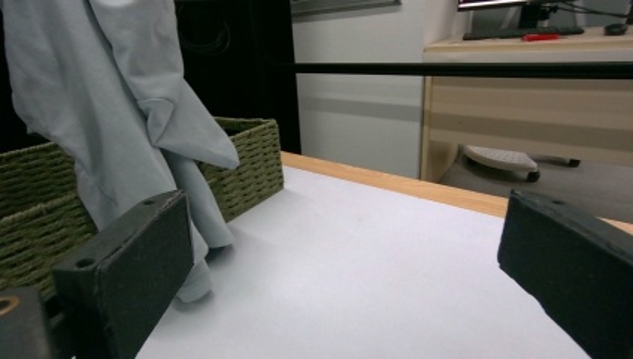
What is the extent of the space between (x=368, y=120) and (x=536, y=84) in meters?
0.72

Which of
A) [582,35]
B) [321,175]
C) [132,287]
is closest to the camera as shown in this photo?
[132,287]

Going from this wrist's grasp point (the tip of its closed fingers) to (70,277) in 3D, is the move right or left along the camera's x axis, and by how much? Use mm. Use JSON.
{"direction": "left", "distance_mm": 51}

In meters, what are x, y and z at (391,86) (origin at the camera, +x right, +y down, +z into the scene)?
(0.356, -0.436, 1.520)

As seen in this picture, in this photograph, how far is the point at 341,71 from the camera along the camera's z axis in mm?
1306

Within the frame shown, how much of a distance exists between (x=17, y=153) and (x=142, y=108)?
0.32 metres

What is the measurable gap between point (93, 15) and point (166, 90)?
83 millimetres

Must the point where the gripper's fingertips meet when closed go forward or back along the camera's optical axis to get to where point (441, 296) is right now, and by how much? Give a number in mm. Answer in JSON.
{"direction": "forward", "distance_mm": 201}

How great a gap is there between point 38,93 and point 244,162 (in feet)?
0.78

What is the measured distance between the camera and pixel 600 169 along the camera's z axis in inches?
65.82

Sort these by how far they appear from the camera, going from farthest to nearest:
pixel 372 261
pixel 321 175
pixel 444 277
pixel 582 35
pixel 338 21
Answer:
pixel 338 21 > pixel 582 35 > pixel 321 175 > pixel 372 261 > pixel 444 277

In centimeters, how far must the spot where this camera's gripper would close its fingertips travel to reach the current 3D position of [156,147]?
25.9

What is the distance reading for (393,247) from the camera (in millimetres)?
386

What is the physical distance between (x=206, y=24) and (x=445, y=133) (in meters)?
1.23

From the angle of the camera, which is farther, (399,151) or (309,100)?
(309,100)

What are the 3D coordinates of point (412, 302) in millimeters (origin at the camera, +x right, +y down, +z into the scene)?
(92, 118, 309)

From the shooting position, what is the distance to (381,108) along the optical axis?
5.224 feet

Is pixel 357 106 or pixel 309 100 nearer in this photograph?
pixel 357 106

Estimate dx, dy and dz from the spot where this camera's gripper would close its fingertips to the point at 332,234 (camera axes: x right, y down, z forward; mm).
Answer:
(12, 65, 310)

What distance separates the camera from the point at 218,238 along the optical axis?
0.37 m

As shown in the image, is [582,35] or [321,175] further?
[582,35]

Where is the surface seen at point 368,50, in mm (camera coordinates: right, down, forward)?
(244, -603, 1515)

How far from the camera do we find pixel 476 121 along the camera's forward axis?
4.576 ft

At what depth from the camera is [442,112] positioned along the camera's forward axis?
1471mm

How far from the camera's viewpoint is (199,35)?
152.2cm

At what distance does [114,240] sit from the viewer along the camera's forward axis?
0.07m

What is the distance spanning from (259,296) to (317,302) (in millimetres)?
61
